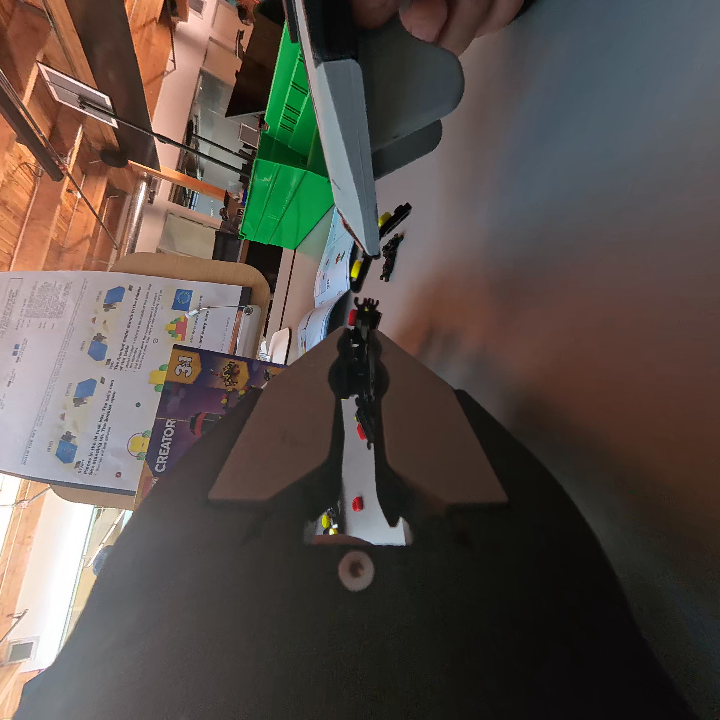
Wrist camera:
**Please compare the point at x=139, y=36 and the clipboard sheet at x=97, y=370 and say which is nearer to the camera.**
the clipboard sheet at x=97, y=370

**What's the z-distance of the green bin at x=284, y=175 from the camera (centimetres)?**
33.5 cm

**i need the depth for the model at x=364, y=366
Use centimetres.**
13.7 cm

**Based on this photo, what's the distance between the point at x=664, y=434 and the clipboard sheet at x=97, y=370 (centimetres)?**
53.8 cm

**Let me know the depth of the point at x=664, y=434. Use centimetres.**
7.4 cm

